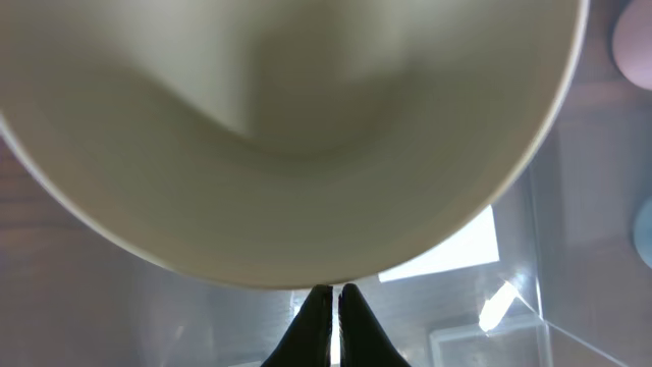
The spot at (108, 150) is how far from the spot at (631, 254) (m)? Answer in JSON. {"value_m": 0.281}
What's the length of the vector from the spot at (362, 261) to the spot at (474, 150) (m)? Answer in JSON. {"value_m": 0.050}
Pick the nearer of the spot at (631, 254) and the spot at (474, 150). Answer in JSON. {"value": "spot at (474, 150)"}
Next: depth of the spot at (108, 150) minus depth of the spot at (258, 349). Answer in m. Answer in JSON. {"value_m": -0.086}
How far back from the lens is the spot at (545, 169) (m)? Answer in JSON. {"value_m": 0.194}
